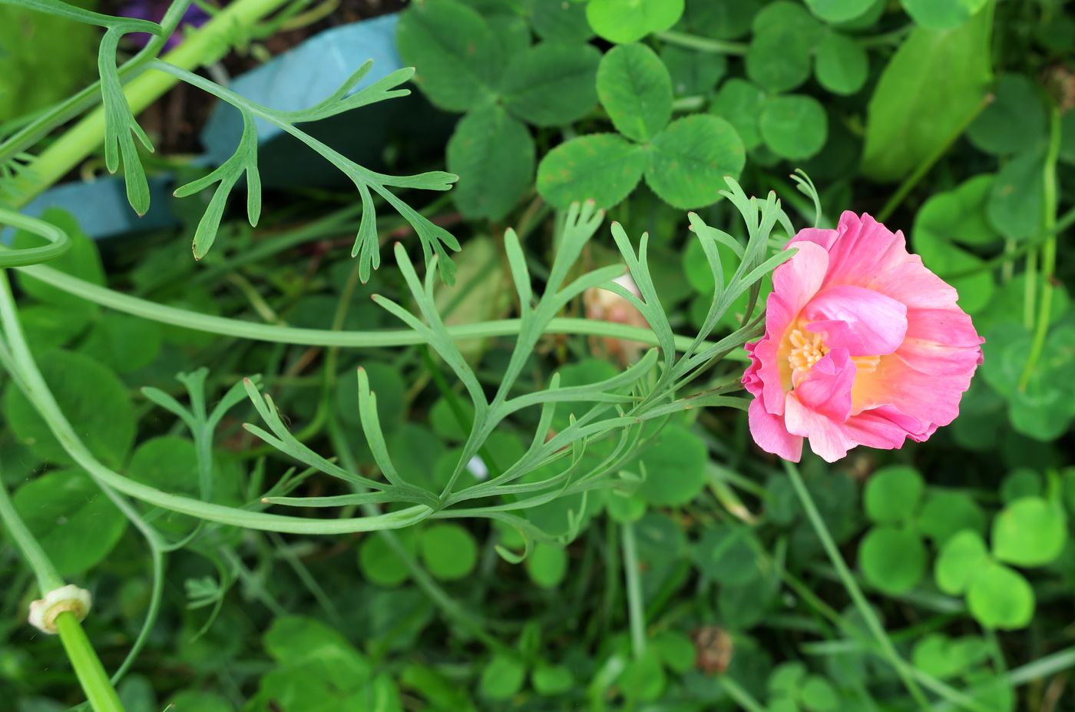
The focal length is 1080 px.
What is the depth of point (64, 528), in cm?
31.5
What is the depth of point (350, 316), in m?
0.399
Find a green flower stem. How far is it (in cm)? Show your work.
Position in the image: (322, 333)
Opposite edges: (21, 269), (709, 344)
Size in pixels = sqrt((709 - 21)^2 + (344 - 269)^2) = 692 px
Actual size ≈ 18.1 cm
Depth = focal length * actual size / size in pixels = 1080 * 18.1 / 692 = 28.2 cm
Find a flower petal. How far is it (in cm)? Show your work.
Position in the image: (857, 319)
Opposite edges: (804, 309), (906, 331)
Size in pixels = sqrt((906 - 804)^2 + (331 - 309)^2) = 104 px
Actual size ≈ 2.1 cm
Depth = focal length * actual size / size in pixels = 1080 * 2.1 / 104 = 21.8 cm
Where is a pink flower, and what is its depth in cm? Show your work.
Position in the image: (857, 346)
Opposite edges: (792, 459), (902, 233)
Size in pixels = sqrt((902 - 792)^2 + (459 - 233)^2) = 251 px
Actual size ≈ 5.1 cm
Depth = focal length * actual size / size in pixels = 1080 * 5.1 / 251 = 21.9 cm
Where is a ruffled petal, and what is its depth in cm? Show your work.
Position in the image: (911, 392)
Opposite edges: (855, 385), (962, 396)
Size in pixels = sqrt((962 - 855)^2 + (396 - 385)^2) = 108 px
Actual size ≈ 2.3 cm
Depth = focal length * actual size / size in pixels = 1080 * 2.3 / 108 = 23.0 cm
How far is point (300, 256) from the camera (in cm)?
41.9
